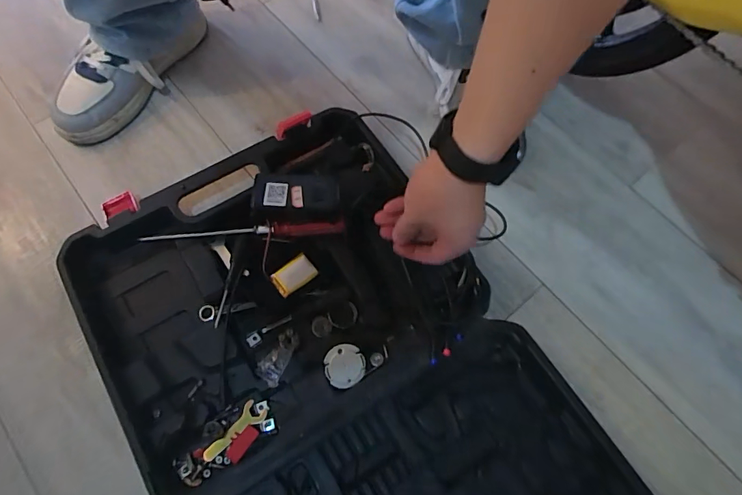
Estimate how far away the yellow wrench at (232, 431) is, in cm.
48.7
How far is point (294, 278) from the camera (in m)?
0.53
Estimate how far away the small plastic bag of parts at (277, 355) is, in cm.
50.9
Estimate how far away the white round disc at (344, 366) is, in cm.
50.0
